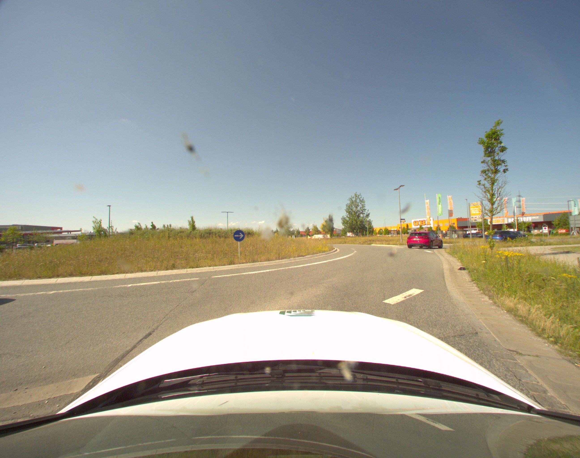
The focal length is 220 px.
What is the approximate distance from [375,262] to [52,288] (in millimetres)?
11401

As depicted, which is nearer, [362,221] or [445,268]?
[445,268]

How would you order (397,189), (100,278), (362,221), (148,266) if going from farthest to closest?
(362,221) > (397,189) > (148,266) > (100,278)

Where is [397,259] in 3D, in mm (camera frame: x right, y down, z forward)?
(5083, 1560, 10706)

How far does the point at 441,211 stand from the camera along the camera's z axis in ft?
144

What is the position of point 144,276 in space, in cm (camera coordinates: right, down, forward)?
(-530, 172, 767)

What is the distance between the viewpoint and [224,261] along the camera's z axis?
9.93 metres

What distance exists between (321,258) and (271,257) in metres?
2.77

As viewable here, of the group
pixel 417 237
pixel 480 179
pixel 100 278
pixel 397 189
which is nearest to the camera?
pixel 100 278

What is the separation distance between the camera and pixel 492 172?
10.2 meters

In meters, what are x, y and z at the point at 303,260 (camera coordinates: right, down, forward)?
(0.48, 1.65, 11.02)

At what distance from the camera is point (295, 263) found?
9.95 meters

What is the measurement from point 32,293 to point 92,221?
161 feet

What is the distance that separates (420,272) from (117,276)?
1059cm

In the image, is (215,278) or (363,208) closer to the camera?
(215,278)

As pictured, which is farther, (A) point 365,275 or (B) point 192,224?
(B) point 192,224

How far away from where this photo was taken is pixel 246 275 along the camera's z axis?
761 centimetres

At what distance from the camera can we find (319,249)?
578 inches

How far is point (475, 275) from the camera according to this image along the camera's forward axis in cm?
632

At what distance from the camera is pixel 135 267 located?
9.37 meters

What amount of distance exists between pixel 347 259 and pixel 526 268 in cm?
646

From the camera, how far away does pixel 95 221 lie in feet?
142

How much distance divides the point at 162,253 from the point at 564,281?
1451 cm
